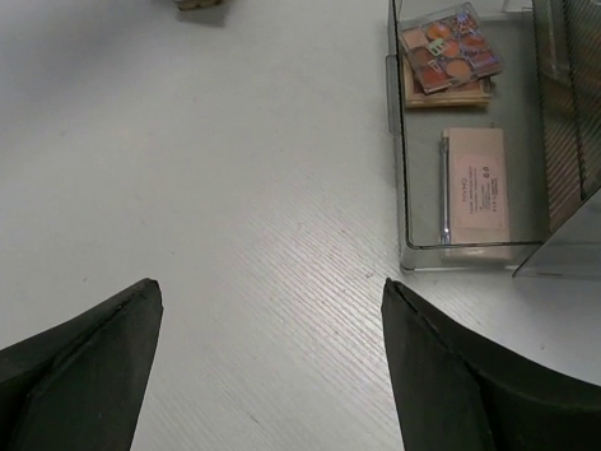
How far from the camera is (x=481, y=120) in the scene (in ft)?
1.340

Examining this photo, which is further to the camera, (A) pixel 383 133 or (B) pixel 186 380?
(A) pixel 383 133

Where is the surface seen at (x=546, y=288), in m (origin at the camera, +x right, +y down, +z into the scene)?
(0.173, 0.044, 0.350)

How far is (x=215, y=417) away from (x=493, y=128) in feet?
1.002

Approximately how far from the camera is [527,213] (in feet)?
1.224

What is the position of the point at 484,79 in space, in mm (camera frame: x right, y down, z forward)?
(148, -117, 404)

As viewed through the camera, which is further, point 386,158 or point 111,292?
point 386,158

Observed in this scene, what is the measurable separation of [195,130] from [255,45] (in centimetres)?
10.3

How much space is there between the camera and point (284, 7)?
1.569ft

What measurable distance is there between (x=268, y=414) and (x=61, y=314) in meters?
0.177

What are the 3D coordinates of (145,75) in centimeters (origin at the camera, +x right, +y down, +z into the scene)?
(-14.3, -13.8, 46.1)

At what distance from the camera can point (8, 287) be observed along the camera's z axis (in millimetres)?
388

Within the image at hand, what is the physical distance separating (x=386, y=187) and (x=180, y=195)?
16.6cm

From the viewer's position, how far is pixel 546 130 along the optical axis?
32.4 centimetres

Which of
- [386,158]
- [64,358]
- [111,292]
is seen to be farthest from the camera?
[386,158]

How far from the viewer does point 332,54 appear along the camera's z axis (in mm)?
451

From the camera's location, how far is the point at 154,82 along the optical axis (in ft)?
1.500

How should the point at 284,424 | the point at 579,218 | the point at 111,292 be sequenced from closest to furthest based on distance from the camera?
the point at 579,218 → the point at 284,424 → the point at 111,292

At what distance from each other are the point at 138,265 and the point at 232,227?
0.259 ft

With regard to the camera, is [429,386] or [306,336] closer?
[429,386]

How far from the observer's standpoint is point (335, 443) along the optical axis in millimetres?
322

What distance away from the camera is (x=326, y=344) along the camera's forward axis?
1.143ft

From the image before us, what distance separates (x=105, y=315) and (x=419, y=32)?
0.385 meters
